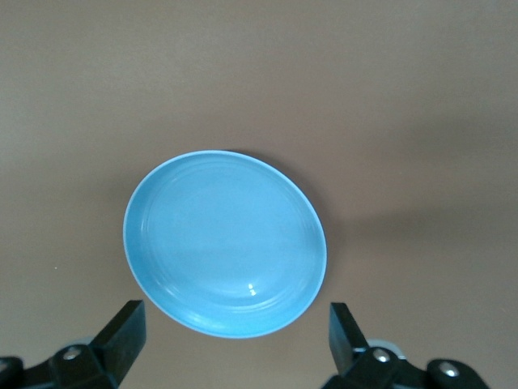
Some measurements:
In this wrist-cam shot, is the blue plate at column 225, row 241 on the left or the right side of the fingers? Answer: left
How far must the end effector move forward until its tips are level with the blue plate, in cm? No need to be exact. Just the number. Answer: 15
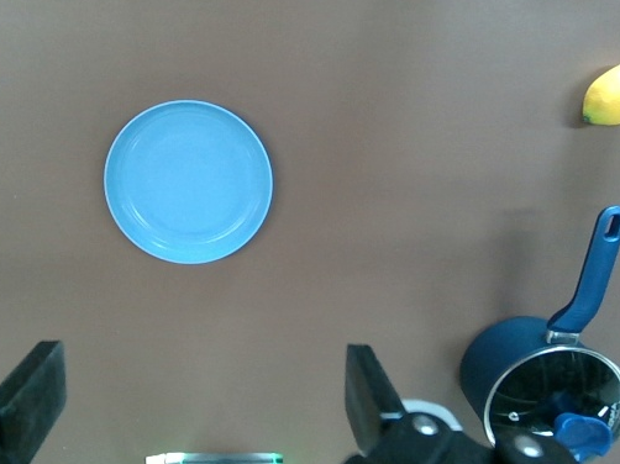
In this wrist-cam shot, is the blue plate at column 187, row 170 on the left or the right side of the fingers? Answer: left
How far must the end effector move forward until its tips are level with the blue plate, in cm? No need to be exact. Just the number. Answer: 42
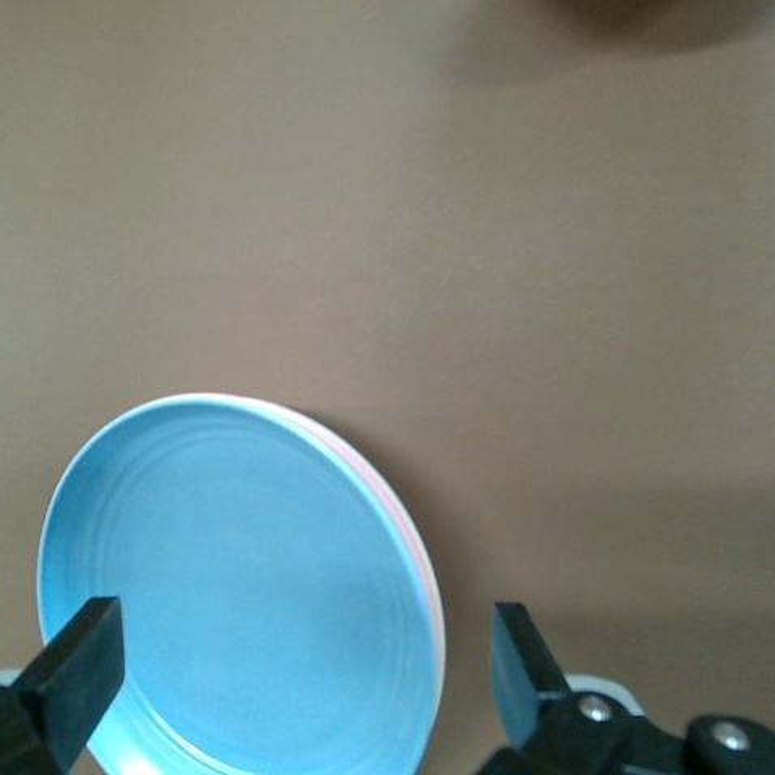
In this wrist-cam shot, is the blue plate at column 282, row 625 on the left or the right side of the fingers? Answer: left
How far must the end effector move forward until its tips are level with the blue plate, in cm? No need to be exact. Just the number. Answer: 12
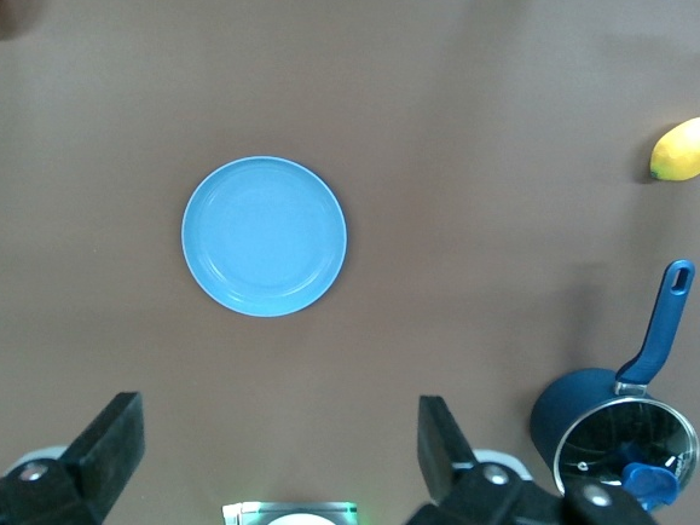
In this wrist-cam shot, is the blue plate at column 262, row 225 on the left or the right side of the fingers? Answer: left
How far must the end effector move forward until its tips are level with the blue plate at column 262, row 225, in cm? No need to be exact. Just the number. Answer: 42
